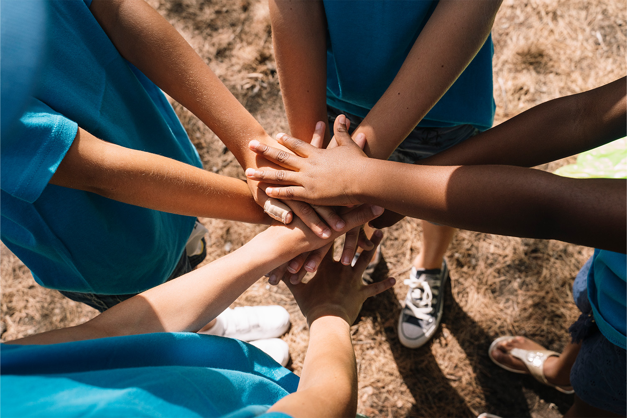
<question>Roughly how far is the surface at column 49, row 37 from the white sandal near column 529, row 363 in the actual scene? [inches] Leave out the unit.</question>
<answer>36.1</answer>
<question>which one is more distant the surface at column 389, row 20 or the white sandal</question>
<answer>white sandal</answer>
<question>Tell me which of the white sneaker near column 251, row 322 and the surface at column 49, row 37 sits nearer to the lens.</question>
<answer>surface at column 49, row 37</answer>
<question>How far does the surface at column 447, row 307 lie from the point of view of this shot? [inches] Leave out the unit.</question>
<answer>37.3</answer>
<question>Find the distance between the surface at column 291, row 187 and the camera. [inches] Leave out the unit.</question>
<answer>23.3</answer>
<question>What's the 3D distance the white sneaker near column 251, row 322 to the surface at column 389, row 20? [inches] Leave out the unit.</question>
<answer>24.6</answer>
